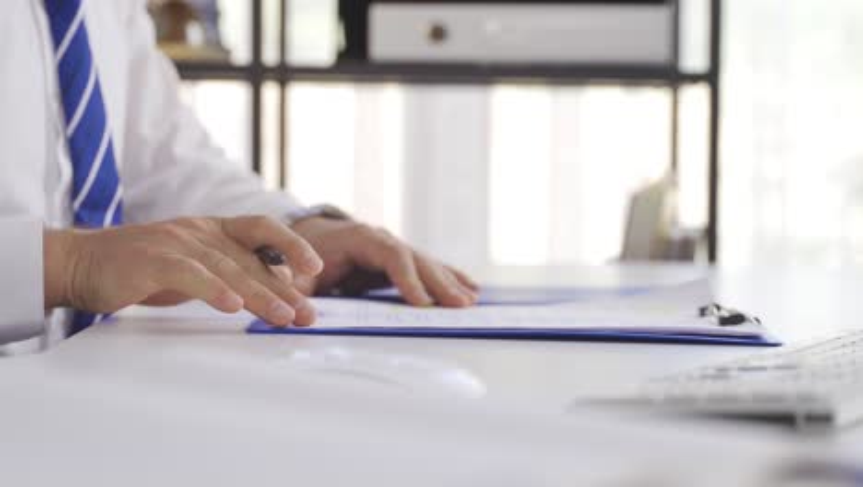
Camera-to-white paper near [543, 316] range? 1182 mm
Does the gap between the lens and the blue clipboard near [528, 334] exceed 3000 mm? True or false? false
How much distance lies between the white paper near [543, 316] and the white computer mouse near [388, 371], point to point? 358 mm
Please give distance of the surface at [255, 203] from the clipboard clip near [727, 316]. 486 mm
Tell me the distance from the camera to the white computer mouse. 836 mm
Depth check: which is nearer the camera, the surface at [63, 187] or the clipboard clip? the clipboard clip
